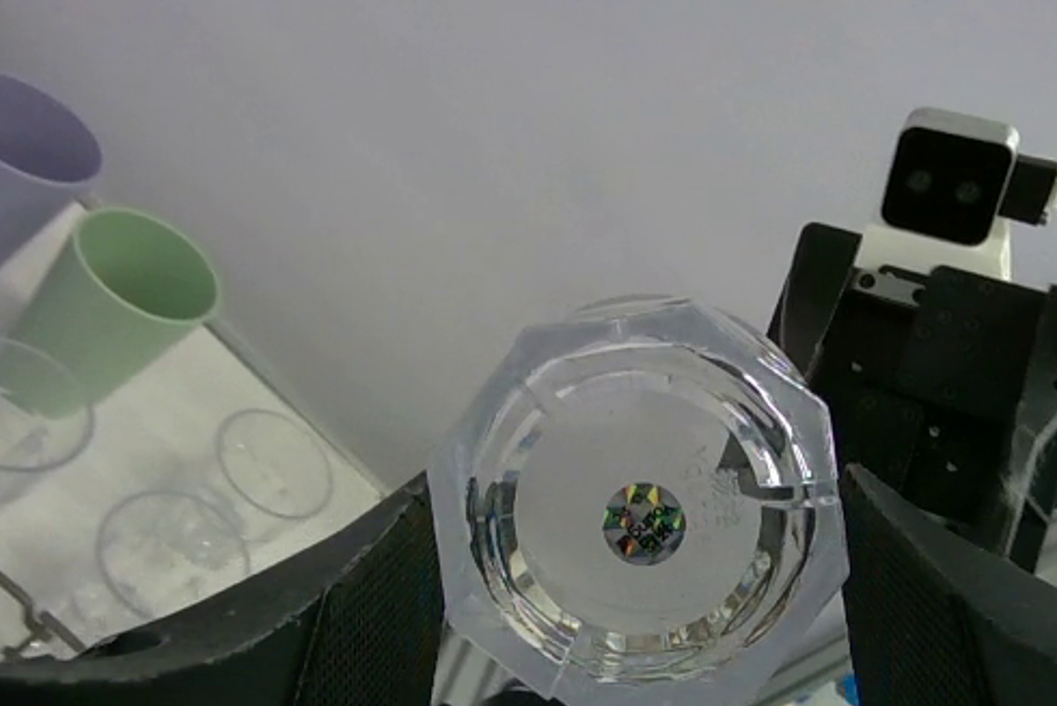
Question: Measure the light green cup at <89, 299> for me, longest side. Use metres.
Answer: 0.105 m.

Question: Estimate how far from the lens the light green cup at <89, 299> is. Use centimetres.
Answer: 47.1 cm.

